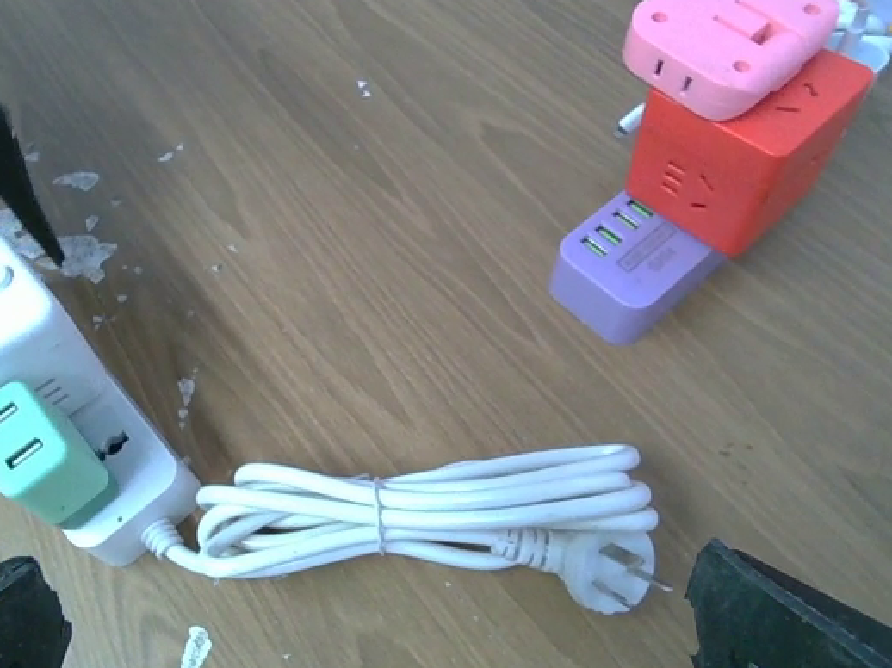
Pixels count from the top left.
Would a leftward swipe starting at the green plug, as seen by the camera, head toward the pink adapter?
no

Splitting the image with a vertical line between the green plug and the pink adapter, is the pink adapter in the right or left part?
right

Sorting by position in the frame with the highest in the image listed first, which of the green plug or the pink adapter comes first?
the pink adapter

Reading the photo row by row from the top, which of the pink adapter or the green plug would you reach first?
the pink adapter

